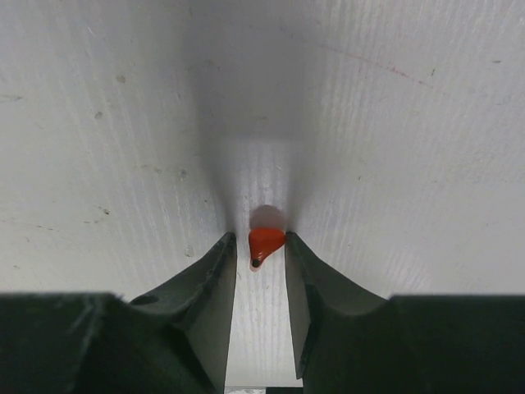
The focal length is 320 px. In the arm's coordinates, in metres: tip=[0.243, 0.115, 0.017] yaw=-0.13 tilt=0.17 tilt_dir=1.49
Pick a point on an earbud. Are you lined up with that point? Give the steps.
Earbud: at (266, 240)
Where the gripper would land: (260, 237)
Error right in the picture ≈ 0.002 m
Error up in the picture ≈ 0.001 m
Picture right, in the arm's axes = (cos(yaw), sin(yaw)) = (cos(-0.13), sin(-0.13)) = (0.992, -0.130)
Picture up, in the arm's axes = (-sin(yaw), cos(yaw)) = (0.130, 0.992)
Move = error right · picture right + error up · picture up = 0.002 · (0.992, -0.130) + 0.001 · (0.130, 0.992) = (0.002, 0.001) m
Target = tip + move = (0.243, 0.115) + (0.002, 0.001) = (0.245, 0.116) m
Distance to move = √(0.002² + 0.001²) = 0.002 m
Lined up (within 0.02 m)? 0.002 < 0.02, so yes
